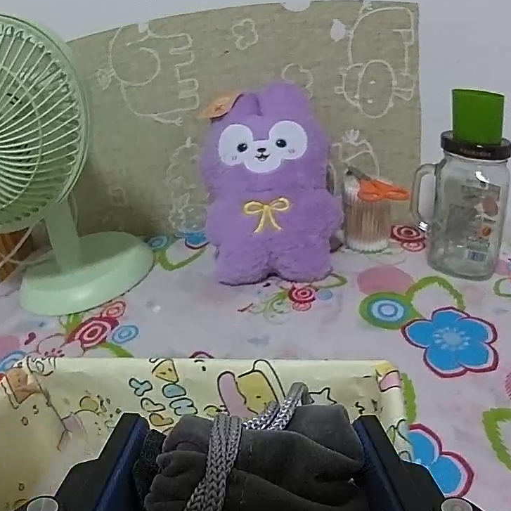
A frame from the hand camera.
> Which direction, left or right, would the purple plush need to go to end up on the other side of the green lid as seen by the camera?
Right.
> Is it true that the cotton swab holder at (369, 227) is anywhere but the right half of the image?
No.
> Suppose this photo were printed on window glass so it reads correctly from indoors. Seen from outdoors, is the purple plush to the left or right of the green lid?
Right.
